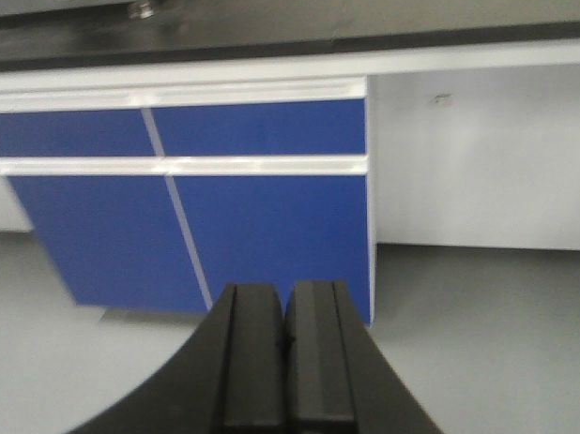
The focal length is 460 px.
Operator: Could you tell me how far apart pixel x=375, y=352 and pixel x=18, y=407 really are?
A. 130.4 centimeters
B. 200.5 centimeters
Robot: A
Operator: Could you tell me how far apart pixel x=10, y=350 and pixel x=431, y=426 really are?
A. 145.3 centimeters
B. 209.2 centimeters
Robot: A
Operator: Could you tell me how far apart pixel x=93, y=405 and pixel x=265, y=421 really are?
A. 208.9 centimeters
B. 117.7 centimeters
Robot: B
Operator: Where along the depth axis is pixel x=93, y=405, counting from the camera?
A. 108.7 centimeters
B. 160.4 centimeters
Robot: A
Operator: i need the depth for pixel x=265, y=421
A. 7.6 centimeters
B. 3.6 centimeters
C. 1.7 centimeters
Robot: A
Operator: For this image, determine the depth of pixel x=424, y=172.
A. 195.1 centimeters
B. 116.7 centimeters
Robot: B
